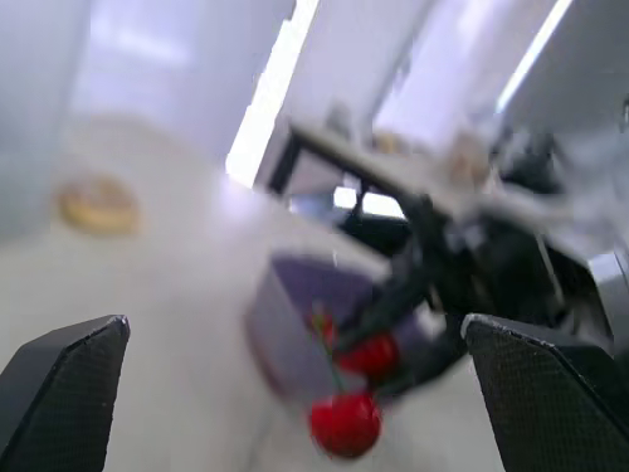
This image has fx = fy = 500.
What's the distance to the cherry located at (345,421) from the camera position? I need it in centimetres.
21.3
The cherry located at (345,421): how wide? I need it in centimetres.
3.0
